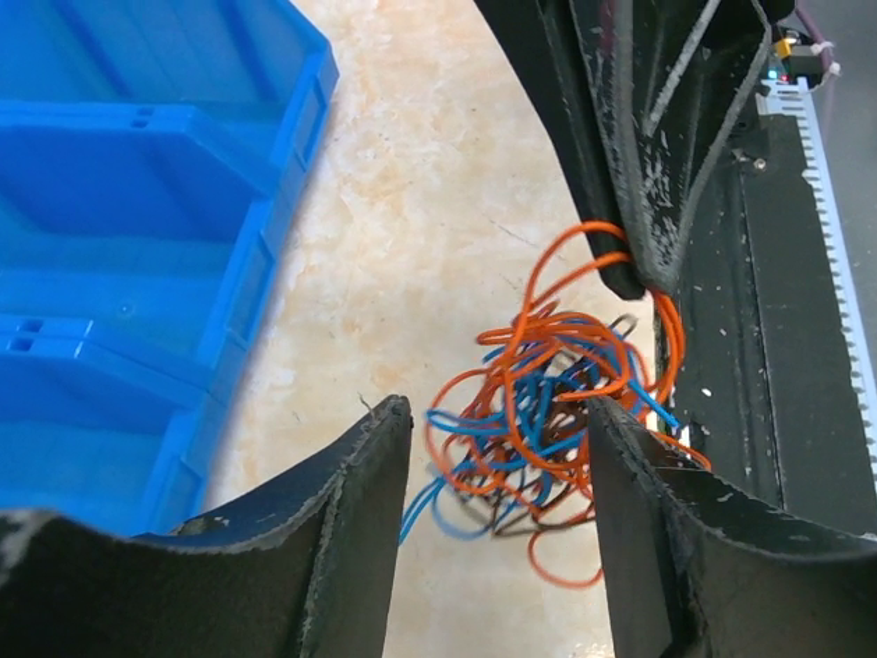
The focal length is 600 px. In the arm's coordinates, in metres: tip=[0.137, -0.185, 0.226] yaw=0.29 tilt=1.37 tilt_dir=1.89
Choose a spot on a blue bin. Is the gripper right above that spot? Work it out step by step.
Blue bin: at (112, 119)
Going straight down, the gripper lands at: (543, 553)
Offset right in the picture ≈ -0.249 m
Offset up in the picture ≈ 0.235 m
Picture right, in the arm's axes = (cos(yaw), sin(yaw)) = (cos(0.29), sin(0.29)) = (0.958, 0.286)
Picture up, in the arm's axes = (-sin(yaw), cos(yaw)) = (-0.286, 0.958)
Move = offset right * picture right + offset up * picture up = -0.249 * (0.958, 0.286) + 0.235 * (-0.286, 0.958) = (-0.306, 0.154) m
Target = tip + move = (0.137, -0.185) + (-0.306, 0.154) = (-0.169, -0.031) m
Distance to move = sqrt((-0.306)^2 + 0.154^2) = 0.343 m
Lined up (within 0.02 m)? 0.343 >= 0.02, so no
